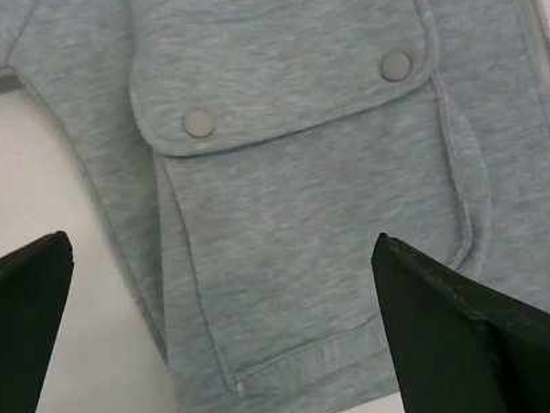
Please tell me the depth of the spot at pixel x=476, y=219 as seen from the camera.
That's 29.0 cm.
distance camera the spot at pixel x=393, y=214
It's roughly 27.8 cm from the lens.
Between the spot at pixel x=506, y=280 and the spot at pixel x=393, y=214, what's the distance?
Around 7.3 cm, point to point.
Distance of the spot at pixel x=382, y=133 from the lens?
I'd estimate 27.5 cm.
